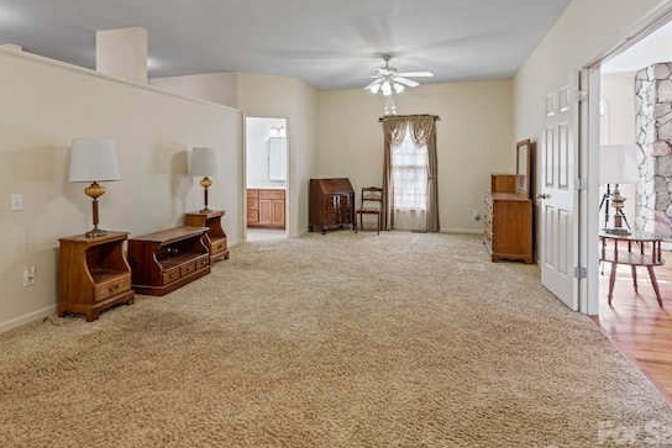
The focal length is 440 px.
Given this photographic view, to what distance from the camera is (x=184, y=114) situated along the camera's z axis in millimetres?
5357

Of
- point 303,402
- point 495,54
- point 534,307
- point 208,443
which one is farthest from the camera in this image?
point 495,54

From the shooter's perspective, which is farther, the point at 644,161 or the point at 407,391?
the point at 644,161

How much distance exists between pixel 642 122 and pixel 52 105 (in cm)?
777

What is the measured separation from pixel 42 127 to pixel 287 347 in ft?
8.42

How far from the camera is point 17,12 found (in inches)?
174

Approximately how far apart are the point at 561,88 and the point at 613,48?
877mm

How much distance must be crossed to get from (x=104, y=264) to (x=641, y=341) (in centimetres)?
429

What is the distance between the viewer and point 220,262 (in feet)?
18.3

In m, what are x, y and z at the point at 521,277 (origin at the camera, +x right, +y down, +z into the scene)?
(2.02, 0.58, 4.78)

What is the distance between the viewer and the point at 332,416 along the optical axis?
6.64 feet

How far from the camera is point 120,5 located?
428cm

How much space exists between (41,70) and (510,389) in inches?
156

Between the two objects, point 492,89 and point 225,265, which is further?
point 492,89

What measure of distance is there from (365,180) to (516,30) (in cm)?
418

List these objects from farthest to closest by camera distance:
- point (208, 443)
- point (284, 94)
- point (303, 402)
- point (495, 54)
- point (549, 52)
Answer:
1. point (284, 94)
2. point (495, 54)
3. point (549, 52)
4. point (303, 402)
5. point (208, 443)

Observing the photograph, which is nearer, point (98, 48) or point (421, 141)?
point (98, 48)

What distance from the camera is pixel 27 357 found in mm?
2678

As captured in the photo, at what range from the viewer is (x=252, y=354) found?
273 cm

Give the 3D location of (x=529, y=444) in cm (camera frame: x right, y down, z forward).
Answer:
(80, 91, 180)

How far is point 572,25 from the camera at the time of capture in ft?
13.3

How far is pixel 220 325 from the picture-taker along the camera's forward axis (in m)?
3.29

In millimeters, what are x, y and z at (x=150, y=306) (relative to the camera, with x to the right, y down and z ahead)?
(-1602, 713, 3737)
